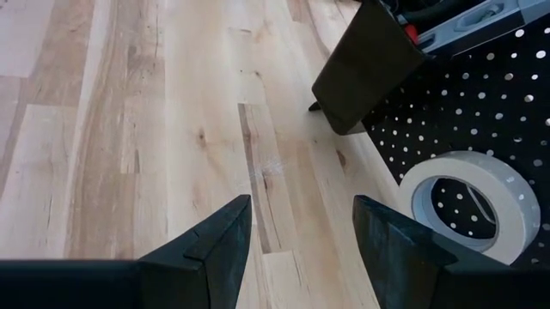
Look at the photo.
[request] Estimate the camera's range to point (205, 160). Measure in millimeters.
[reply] 317 millimeters
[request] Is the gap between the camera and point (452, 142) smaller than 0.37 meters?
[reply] yes
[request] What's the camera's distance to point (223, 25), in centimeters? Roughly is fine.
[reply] 44 centimeters
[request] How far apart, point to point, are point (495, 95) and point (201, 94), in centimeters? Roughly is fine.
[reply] 32 centimeters
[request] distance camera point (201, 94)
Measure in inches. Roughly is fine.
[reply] 14 inches
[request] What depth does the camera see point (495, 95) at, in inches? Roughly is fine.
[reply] 10 inches
